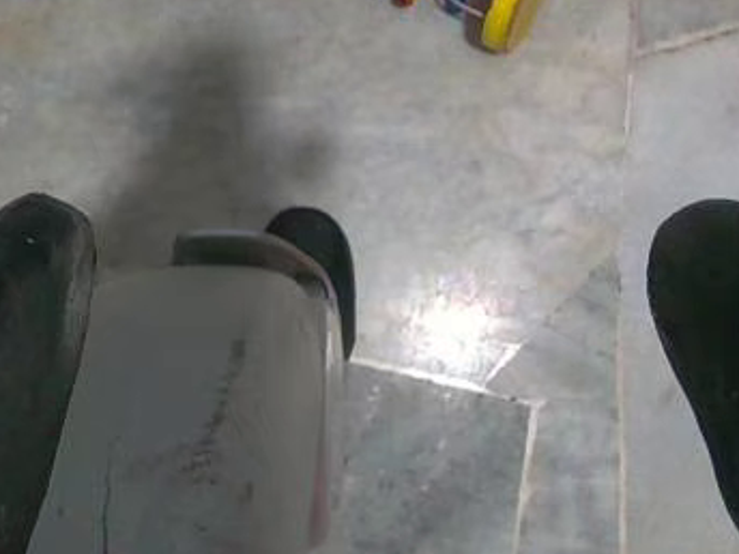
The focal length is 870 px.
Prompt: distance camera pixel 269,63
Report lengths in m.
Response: 0.616 m

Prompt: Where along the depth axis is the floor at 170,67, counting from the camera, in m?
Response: 0.616 m

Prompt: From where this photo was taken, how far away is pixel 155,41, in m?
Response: 0.615 m

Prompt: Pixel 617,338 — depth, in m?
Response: 0.629 m

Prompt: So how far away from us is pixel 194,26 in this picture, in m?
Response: 0.614 m

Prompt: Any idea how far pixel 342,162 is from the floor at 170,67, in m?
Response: 0.144 m

